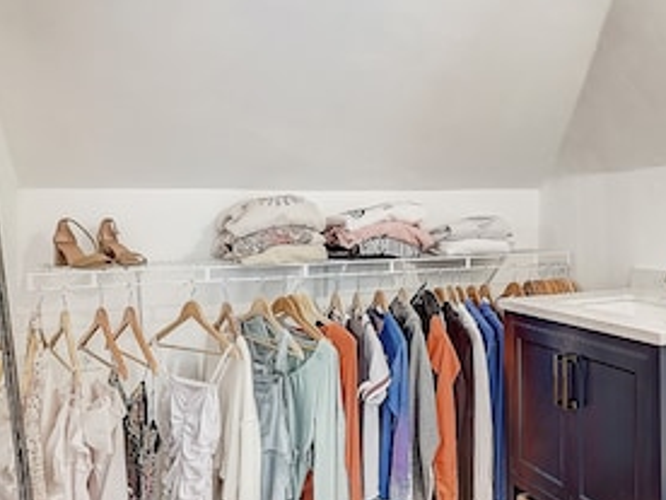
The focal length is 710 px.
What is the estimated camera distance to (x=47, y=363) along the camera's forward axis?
7.54 ft

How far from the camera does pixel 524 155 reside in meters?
2.93

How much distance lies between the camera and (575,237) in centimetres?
290

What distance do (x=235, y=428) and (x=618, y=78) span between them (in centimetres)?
175

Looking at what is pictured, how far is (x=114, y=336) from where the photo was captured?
251 cm

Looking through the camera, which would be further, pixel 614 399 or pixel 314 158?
pixel 314 158

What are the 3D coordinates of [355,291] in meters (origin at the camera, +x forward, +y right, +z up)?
(2.90, 0.11, -0.16)

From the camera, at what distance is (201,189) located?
2.81 meters

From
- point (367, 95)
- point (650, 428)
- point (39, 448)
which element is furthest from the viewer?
point (367, 95)

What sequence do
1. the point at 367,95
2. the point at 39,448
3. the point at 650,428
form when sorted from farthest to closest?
the point at 367,95
the point at 39,448
the point at 650,428

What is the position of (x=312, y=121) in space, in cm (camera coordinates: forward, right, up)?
(261, -6, 46)

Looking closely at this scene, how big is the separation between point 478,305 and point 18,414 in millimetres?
1478

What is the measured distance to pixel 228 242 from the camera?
263cm

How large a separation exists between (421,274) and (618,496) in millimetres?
1322

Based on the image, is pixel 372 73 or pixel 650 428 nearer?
pixel 650 428

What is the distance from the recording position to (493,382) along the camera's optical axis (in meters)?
2.51

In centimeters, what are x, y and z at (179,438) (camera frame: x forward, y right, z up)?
(236, -44, -57)

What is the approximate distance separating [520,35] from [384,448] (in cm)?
150

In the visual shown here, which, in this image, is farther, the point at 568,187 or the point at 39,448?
the point at 568,187

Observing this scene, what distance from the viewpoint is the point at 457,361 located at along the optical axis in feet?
8.11

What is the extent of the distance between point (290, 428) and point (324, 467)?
6.5 inches

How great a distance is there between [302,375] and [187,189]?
85cm

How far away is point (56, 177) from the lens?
8.68 ft
